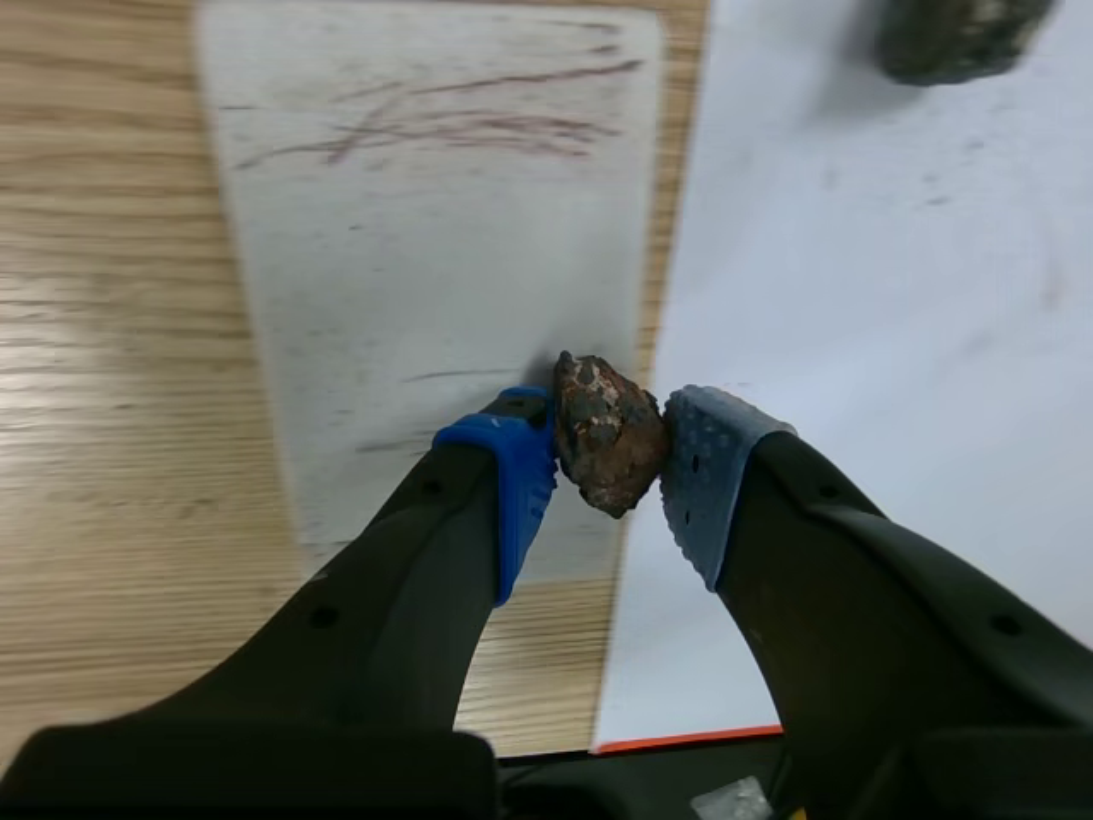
Euclidean distance the dark rock seen at (957, 31) to the white paper seen at (888, 308) - 5.0 cm
the mineral seen at (607, 433) width - 2.5 cm
3D distance between the mineral seen at (607, 433) and the streak plate seen at (429, 257) - 4.6 cm
the white paper seen at (888, 308) distance from lens - 12.6 cm
